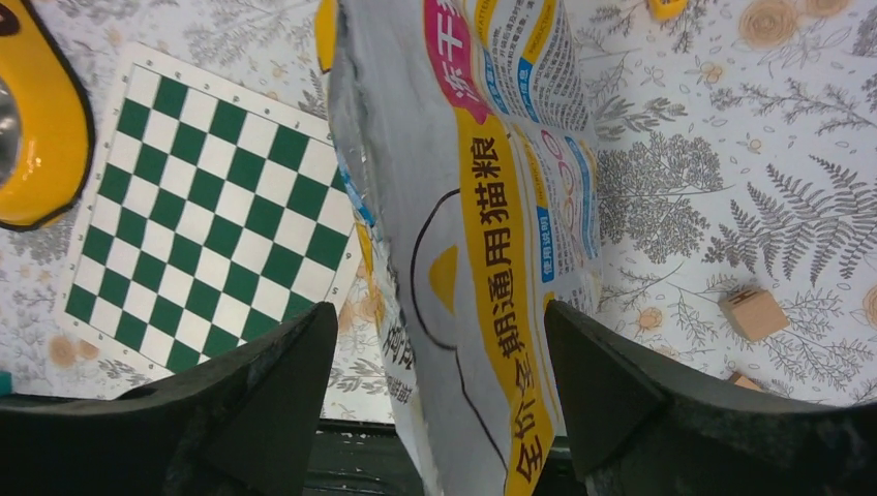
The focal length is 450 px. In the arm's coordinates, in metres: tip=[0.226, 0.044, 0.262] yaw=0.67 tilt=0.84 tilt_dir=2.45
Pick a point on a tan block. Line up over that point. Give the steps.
Tan block: at (750, 309)
Spot straight below the gripper: (440, 308)
Gap right in the image ≈ 0.184 m
Gap up in the image ≈ -0.038 m
Image right, in the arm's axes = (cos(yaw), sin(yaw)) = (cos(0.67), sin(0.67)) = (0.784, 0.621)
Image up, in the arm's axes = (-sin(yaw), cos(yaw)) = (-0.621, 0.784)
Move = gap right × image right + gap up × image up = 0.184 × (0.784, 0.621) + (-0.038) × (-0.621, 0.784) = (0.168, 0.084) m
Goal = tip + move = (0.226, 0.044) + (0.168, 0.084) = (0.394, 0.128) m
Length of the move = √(0.168² + 0.084²) = 0.188 m
Lined up already (within 0.02 m)? 0.188 ≥ 0.02, so no
